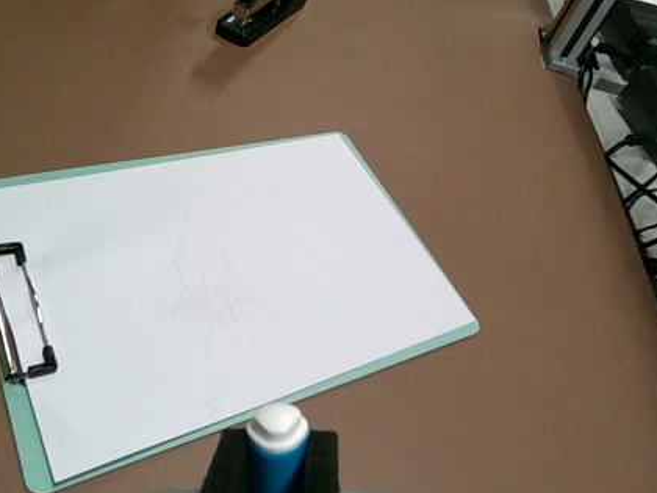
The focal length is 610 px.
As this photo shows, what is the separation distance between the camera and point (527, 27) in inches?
31.89

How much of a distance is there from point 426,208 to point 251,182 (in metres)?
0.150

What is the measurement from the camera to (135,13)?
585mm

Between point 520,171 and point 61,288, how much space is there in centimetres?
42.6

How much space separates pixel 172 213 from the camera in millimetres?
436

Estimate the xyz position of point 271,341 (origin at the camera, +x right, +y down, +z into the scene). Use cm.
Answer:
(-3.7, 6.2, 39.0)

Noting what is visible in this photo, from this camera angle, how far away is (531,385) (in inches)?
16.84

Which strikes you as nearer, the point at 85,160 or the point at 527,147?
the point at 85,160

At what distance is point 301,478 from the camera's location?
0.470 ft

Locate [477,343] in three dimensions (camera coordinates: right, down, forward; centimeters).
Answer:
(10.8, 7.0, 43.9)

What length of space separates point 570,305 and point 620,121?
1.139ft

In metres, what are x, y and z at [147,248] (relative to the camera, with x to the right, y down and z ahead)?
(-0.123, 0.001, 0.410)

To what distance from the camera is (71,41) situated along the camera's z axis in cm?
53.2

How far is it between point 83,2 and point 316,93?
0.239 meters

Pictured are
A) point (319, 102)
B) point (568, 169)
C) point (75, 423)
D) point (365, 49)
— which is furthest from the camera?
point (365, 49)

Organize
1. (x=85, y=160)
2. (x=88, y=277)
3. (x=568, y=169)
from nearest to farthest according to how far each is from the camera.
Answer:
(x=88, y=277)
(x=85, y=160)
(x=568, y=169)

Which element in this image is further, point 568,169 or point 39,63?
point 568,169

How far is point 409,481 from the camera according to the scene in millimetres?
357

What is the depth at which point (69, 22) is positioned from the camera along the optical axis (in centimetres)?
54.7

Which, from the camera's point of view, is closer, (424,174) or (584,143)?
(424,174)

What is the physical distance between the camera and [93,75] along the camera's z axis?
511 mm

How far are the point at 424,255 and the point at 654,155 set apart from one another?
36.9cm

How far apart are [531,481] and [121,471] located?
0.247 m
